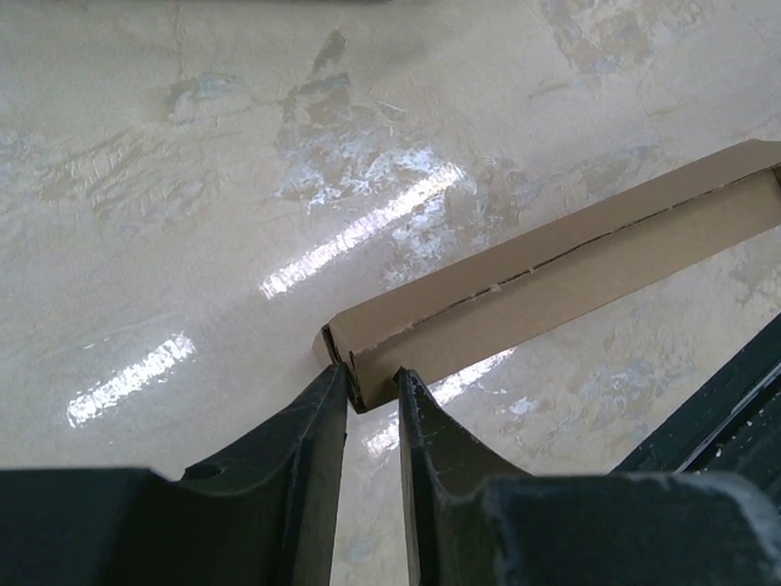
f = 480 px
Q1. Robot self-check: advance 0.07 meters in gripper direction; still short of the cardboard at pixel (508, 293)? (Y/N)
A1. N

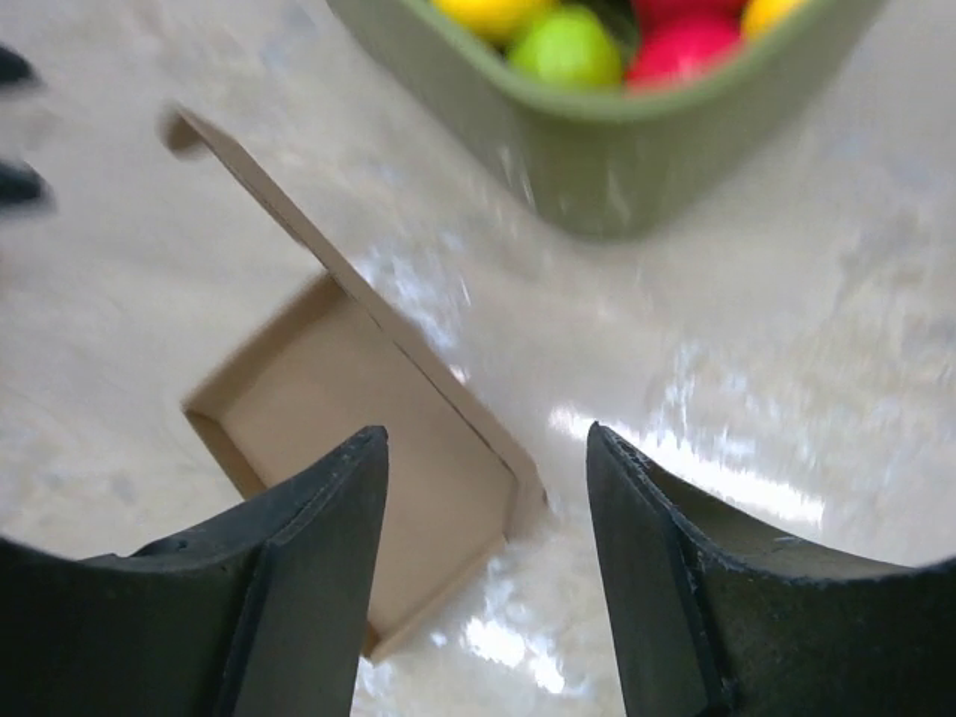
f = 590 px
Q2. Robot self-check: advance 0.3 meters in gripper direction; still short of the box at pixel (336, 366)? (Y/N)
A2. N

